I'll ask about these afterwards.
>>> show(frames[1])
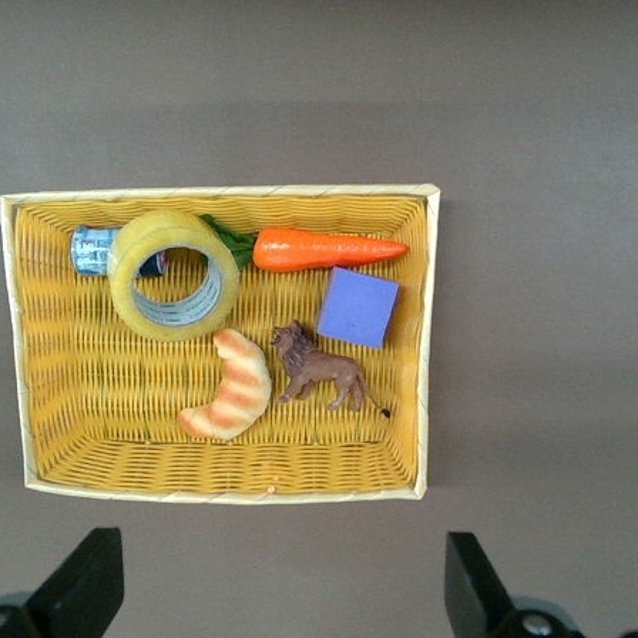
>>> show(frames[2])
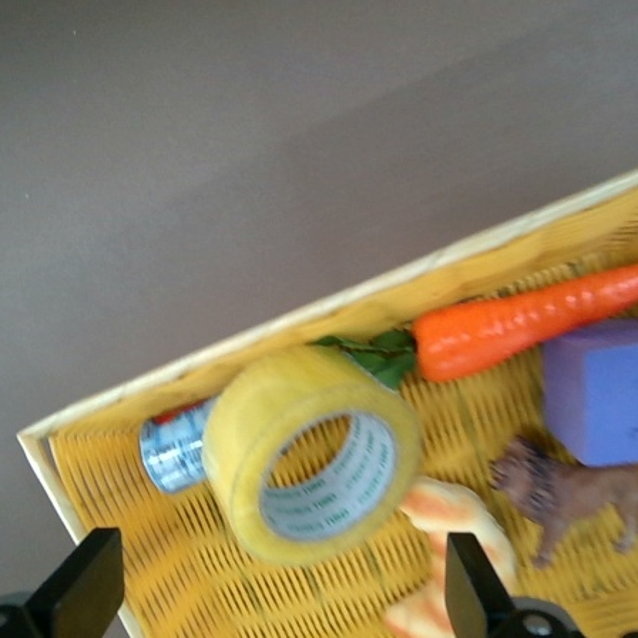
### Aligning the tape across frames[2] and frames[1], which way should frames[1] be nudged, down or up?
Down

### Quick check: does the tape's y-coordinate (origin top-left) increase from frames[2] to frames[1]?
No

